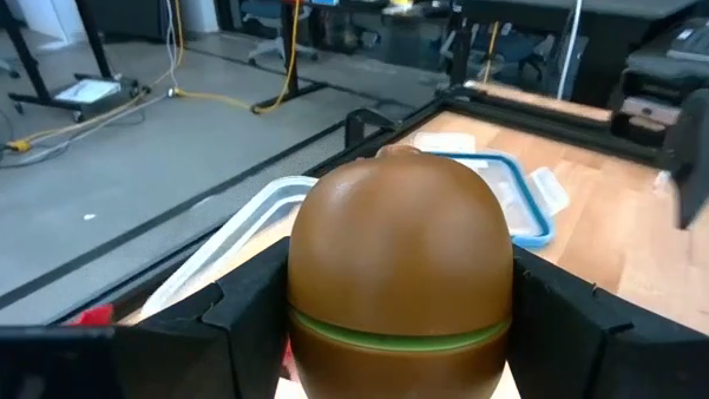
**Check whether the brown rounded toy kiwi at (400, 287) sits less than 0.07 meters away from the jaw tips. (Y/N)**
Y.

